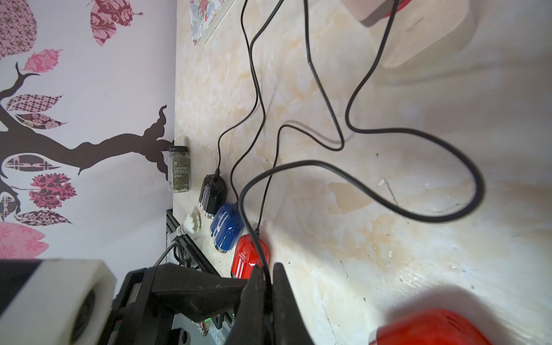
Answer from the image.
(1) does the spot at pixel [418, 25] sit closer to the lens than the spot at pixel [370, 281] does
Solution: yes
(2) What's the camera depth reading for the spot at pixel [458, 291]? In mm, please.
Solution: Looks like 127 mm.
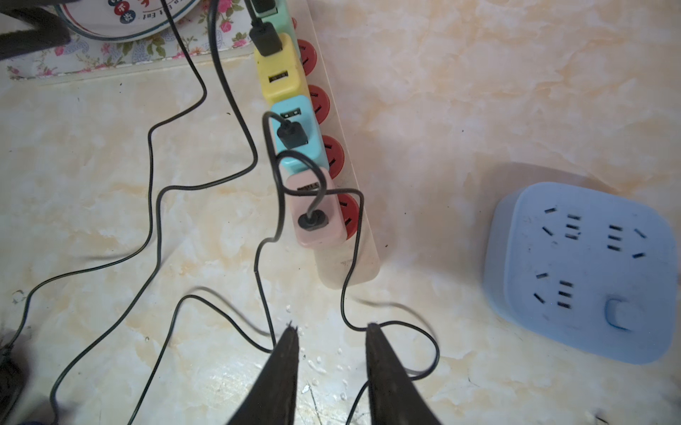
(3) does the spot at pixel [178, 399] sit closer to the lens than the spot at pixel [584, 275] does
Solution: no
(4) What's the camera depth reading for the spot at pixel [211, 204]? In mm, please.
Solution: Looks like 225 mm.
